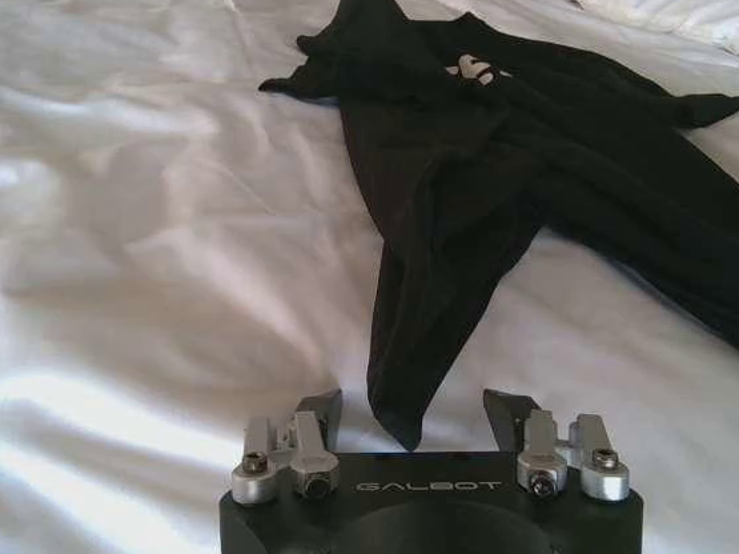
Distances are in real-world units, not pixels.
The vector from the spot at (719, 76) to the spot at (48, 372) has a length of 85.0 cm.
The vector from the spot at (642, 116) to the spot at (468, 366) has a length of 37.5 cm.
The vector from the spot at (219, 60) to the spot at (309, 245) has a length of 30.7 cm.
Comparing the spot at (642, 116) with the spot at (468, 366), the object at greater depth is the spot at (642, 116).
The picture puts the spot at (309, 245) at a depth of 27.9 cm.
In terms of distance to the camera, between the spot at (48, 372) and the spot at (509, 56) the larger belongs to the spot at (509, 56).
